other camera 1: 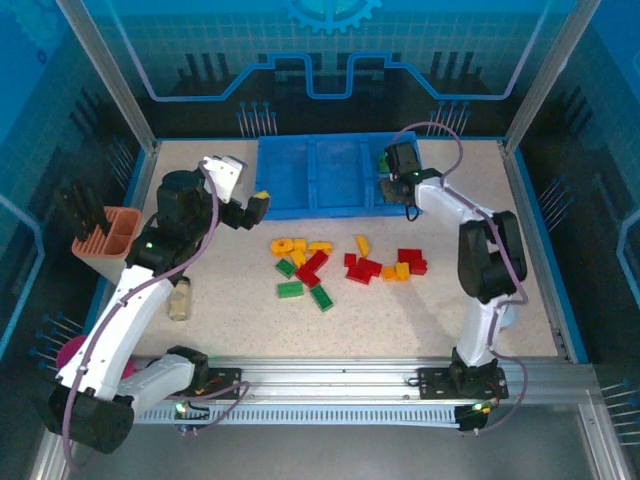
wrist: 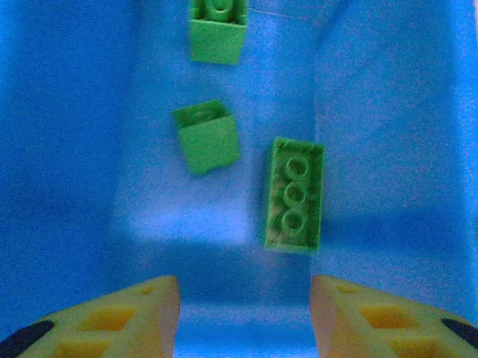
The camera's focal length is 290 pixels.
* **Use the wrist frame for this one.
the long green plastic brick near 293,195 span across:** 0.033 metres
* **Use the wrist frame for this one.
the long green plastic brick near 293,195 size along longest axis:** 0.064 metres
